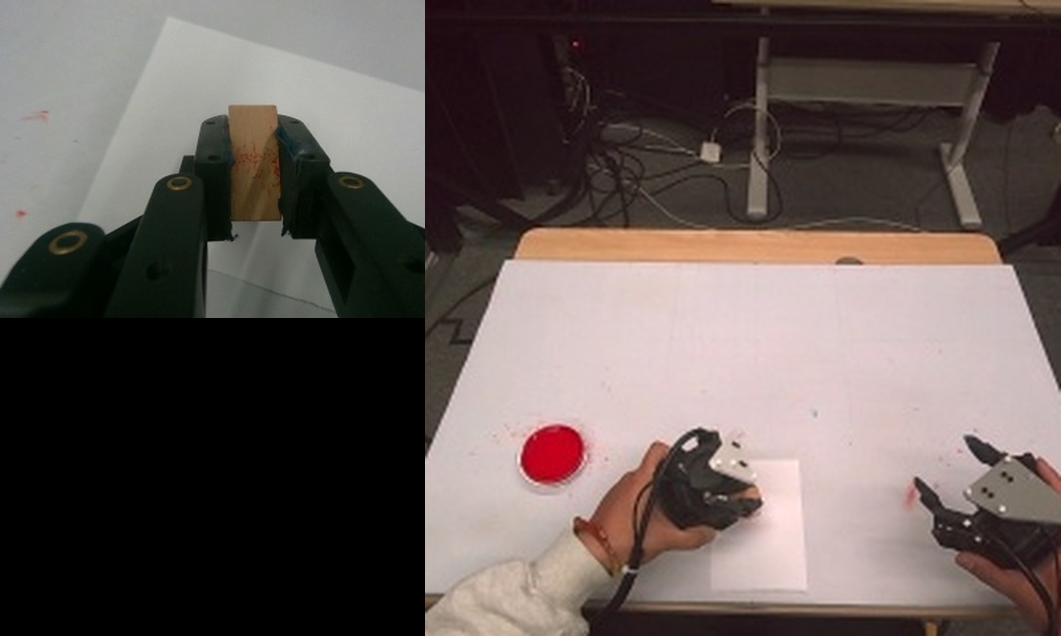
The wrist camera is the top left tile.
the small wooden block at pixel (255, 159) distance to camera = 9.8 centimeters
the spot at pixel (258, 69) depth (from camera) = 13.4 centimeters
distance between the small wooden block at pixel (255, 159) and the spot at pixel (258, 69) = 5.6 centimeters
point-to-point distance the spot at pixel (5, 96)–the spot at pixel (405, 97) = 18.4 centimeters
